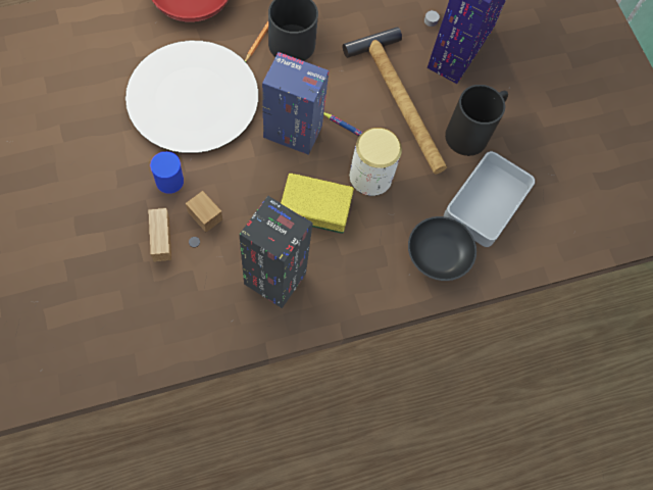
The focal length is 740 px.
Give me the range from the camera to the tray at (490,197). Use feet.
Answer: 4.2 feet
Could you estimate how far the block at (204,211) is from the camera (feet)?
Answer: 3.9 feet
Which one is more in the foreground, the spot at pixel (444,272) or the spot at pixel (255,249)?
Answer: the spot at pixel (255,249)
Is the plate at (192,96) less than 2.5 feet away from where the picture was taken? True or false?
Answer: false
